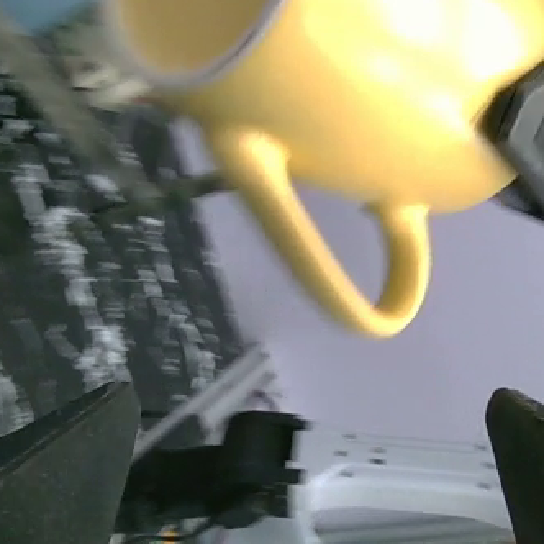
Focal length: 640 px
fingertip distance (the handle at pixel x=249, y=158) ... 5.8 centimeters.
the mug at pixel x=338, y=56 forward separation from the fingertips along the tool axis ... 4.0 centimeters.
